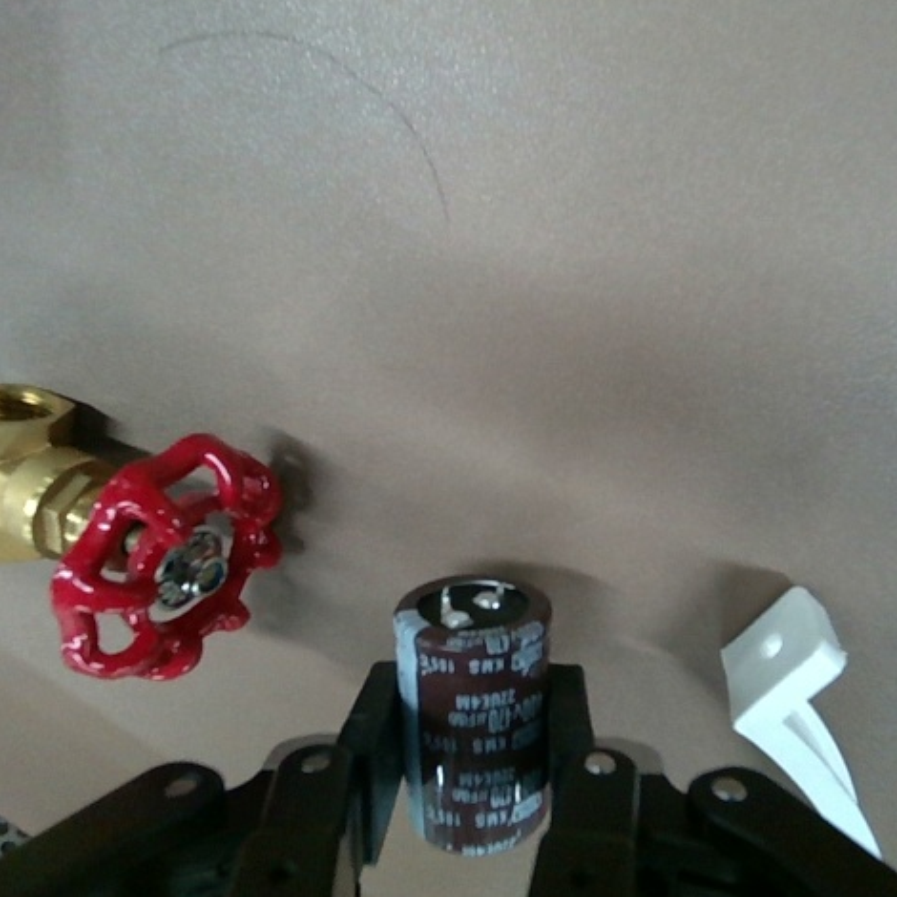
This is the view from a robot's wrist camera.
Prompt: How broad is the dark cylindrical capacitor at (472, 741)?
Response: Something like 27 millimetres.

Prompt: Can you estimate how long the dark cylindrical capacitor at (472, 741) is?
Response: I'd guess 52 millimetres.

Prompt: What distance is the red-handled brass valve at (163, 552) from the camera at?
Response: The depth is 132 millimetres.

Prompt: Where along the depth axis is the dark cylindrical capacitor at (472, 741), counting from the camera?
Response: About 134 millimetres from the camera.

